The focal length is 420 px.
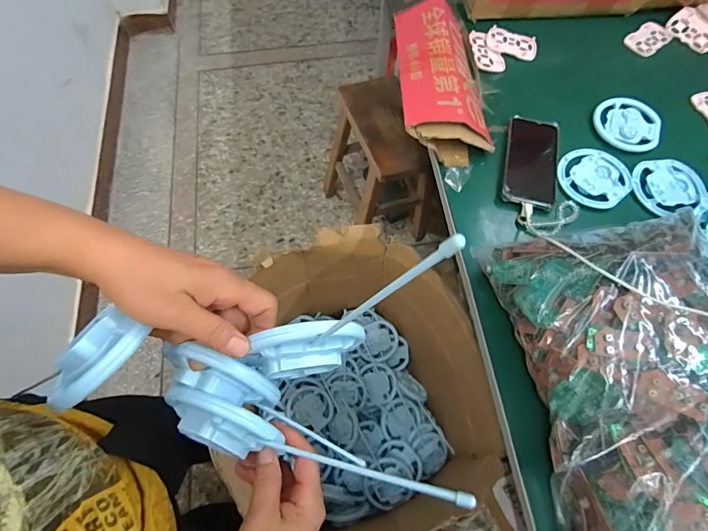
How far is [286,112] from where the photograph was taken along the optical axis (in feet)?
5.653

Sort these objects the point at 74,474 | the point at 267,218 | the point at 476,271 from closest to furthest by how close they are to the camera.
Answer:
the point at 74,474 < the point at 476,271 < the point at 267,218

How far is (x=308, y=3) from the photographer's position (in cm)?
199.4

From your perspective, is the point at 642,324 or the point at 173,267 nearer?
the point at 173,267

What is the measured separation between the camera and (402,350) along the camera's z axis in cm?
109.8

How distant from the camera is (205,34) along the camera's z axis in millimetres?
1826

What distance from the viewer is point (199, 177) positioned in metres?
1.514

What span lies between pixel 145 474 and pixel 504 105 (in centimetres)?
71.0

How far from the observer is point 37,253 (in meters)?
0.253

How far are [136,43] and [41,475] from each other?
6.556 feet

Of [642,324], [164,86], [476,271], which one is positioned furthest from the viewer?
[164,86]

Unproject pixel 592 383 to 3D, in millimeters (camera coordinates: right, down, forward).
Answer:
(237, 117, 419)

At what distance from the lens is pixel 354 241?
79.6 cm

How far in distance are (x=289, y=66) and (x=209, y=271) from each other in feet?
5.780

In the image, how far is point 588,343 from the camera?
437 millimetres

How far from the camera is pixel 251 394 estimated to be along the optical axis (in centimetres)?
33.7

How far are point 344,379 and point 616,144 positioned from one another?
729mm

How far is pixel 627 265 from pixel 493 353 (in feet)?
0.624

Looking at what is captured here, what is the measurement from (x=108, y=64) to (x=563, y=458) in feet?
6.405

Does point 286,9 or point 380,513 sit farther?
point 286,9

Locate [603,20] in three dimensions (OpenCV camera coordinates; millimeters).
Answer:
(482, -472, 811)

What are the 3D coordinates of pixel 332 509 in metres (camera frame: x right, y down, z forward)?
(-0.046, 0.511, 0.879)
